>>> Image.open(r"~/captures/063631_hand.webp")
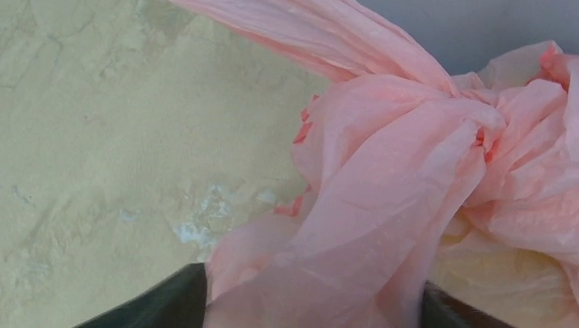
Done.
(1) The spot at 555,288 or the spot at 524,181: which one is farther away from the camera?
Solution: Comparing the spot at 524,181 and the spot at 555,288, the more distant object is the spot at 555,288.
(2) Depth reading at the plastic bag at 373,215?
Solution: The plastic bag at 373,215 lies at roughly 11.5cm from the camera.
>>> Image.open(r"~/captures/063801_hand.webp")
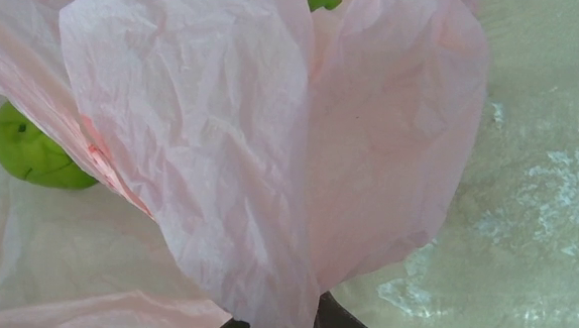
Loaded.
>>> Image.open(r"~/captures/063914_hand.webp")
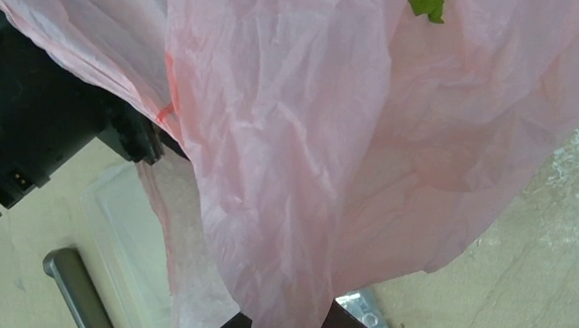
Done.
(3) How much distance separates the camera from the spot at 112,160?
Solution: From the lens, the spot at 112,160 is about 35.0cm away.
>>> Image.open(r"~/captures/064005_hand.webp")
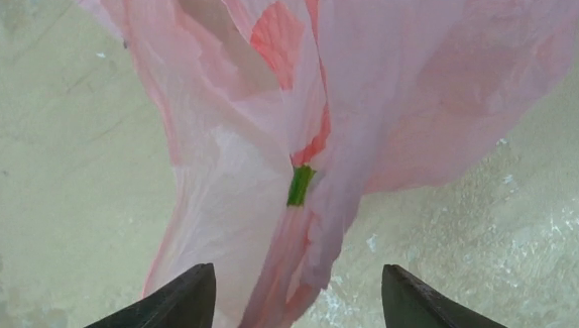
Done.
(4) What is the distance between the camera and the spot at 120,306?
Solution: The distance between the lens and the spot at 120,306 is 37.5cm.
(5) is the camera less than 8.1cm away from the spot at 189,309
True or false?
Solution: false
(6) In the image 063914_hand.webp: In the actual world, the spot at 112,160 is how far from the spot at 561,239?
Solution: The distance from the spot at 112,160 to the spot at 561,239 is 31.3cm.
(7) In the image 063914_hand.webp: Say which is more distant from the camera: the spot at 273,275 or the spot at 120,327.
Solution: Depth comparison of the spot at 273,275 and the spot at 120,327: the farther is the spot at 120,327.
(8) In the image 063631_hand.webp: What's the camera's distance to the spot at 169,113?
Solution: The spot at 169,113 lies at roughly 30.0cm from the camera.
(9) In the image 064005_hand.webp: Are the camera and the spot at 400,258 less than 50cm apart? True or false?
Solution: true
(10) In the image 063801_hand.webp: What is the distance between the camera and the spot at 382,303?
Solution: Along the camera's viewing axis, the spot at 382,303 is 25.5cm out.
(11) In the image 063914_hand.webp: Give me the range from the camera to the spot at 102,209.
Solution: The camera depth at the spot at 102,209 is 36.9cm.
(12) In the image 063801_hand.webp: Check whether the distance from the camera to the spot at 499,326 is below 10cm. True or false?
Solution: false
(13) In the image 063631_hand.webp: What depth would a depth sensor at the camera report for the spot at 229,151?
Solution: The spot at 229,151 is at a depth of 28.5cm.
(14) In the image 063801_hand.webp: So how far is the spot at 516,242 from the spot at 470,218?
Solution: Between the spot at 516,242 and the spot at 470,218, the distance is 2.7cm.
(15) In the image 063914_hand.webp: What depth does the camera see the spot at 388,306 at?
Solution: The spot at 388,306 has a depth from the camera of 27.4cm.
